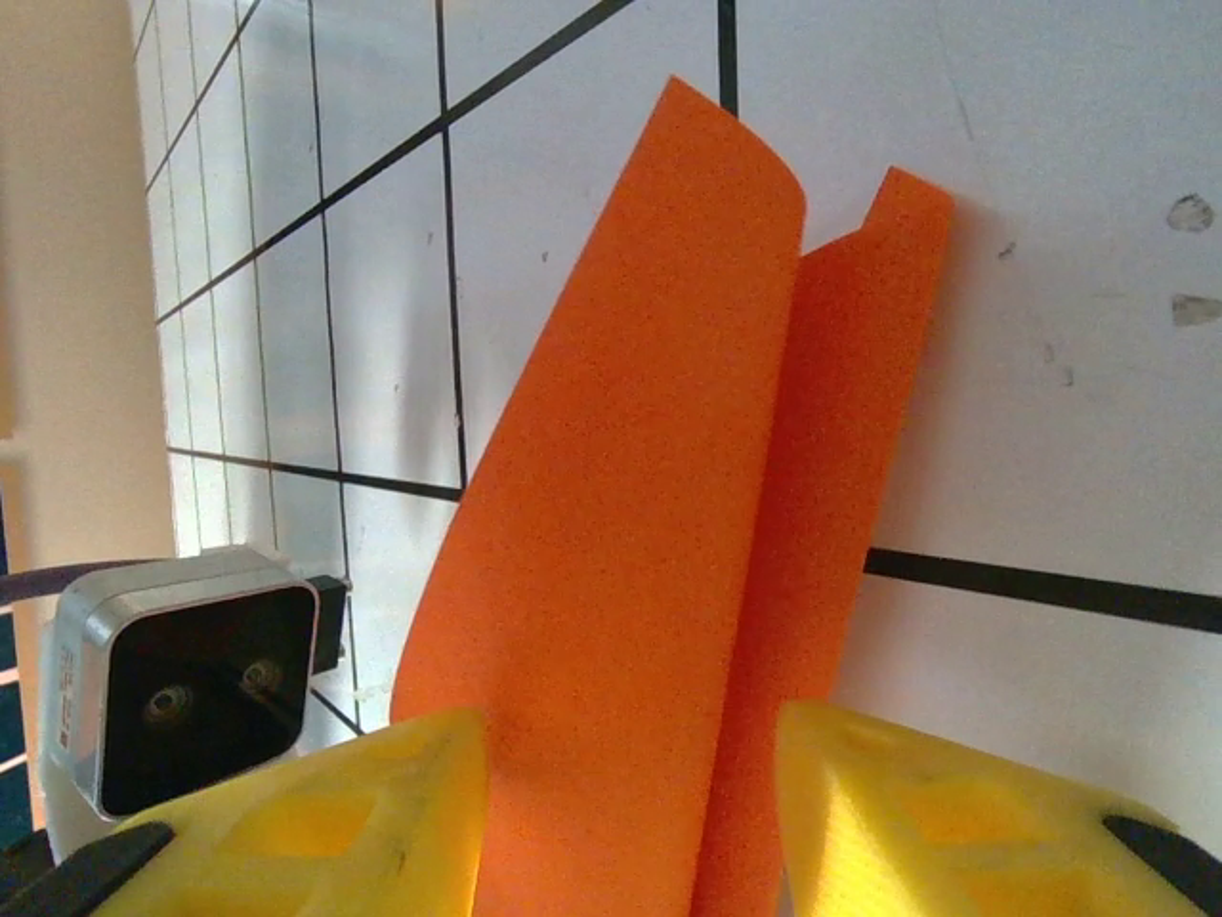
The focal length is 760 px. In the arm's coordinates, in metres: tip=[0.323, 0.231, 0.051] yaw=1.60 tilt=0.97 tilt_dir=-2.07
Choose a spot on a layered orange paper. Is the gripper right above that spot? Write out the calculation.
Layered orange paper: at (646, 574)
Going straight down, the gripper lands at: (627, 745)
Offset right in the picture ~ 0.005 m
Offset up in the picture ~ 0.022 m
Picture right, in the arm's axes = (cos(yaw), sin(yaw)) = (cos(1.60), sin(1.60)) = (-0.029, 1.000)
Picture up, in the arm's axes = (-sin(yaw), cos(yaw)) = (-1.000, -0.029)
Move = offset right * picture right + offset up * picture up = 0.005 * (-0.029, 1.000) + 0.022 * (-1.000, -0.029) = (-0.022, 0.004) m
Goal = tip + move = (0.323, 0.231) + (-0.022, 0.004) = (0.301, 0.235) m
Length of the move = sqrt((-0.022)**2 + 0.004**2) = 0.022 m
Lined up (within 0.02 m)? 0.022 >= 0.02, so no
